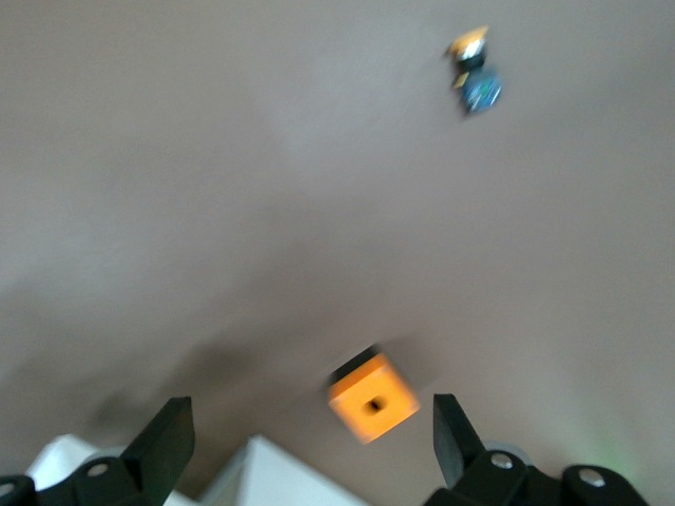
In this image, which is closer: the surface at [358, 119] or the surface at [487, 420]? The surface at [358, 119]
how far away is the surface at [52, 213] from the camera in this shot 19.0 inches
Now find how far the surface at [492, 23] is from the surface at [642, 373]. 20.4 inches
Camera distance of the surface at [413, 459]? 23.5 inches
